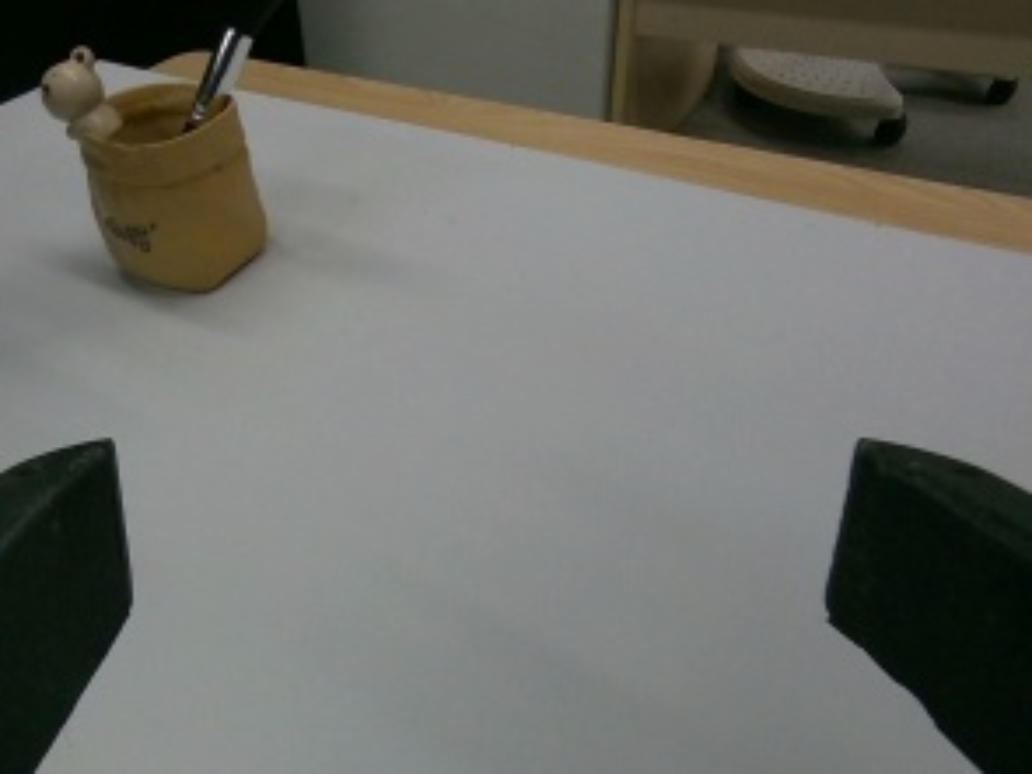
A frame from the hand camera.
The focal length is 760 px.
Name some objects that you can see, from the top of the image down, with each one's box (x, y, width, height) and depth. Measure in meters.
- silver pen: [182, 0, 101, 133], 0.342 m
- brown pen holder: [77, 84, 189, 207], 0.342 m

